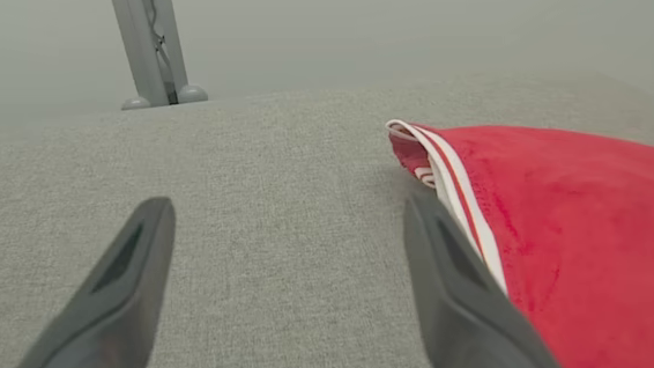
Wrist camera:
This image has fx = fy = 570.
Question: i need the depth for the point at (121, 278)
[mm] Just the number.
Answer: 82

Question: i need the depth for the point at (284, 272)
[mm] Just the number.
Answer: 261

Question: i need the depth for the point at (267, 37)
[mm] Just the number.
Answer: 712

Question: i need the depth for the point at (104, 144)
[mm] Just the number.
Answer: 373

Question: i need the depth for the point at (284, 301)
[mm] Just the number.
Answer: 247

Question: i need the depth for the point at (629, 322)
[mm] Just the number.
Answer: 206

